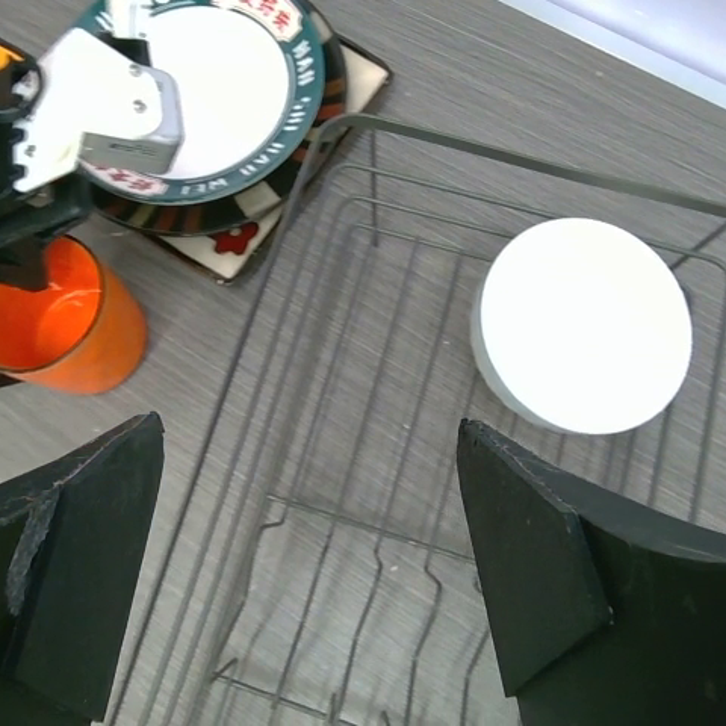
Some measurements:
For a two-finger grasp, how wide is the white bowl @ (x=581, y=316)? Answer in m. roughly 0.12 meters
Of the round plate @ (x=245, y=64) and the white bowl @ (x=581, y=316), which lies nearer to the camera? the white bowl
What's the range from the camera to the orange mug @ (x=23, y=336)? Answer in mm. roughly 397 millimeters
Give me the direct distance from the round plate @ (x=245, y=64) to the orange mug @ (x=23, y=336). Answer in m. roughly 0.25 meters
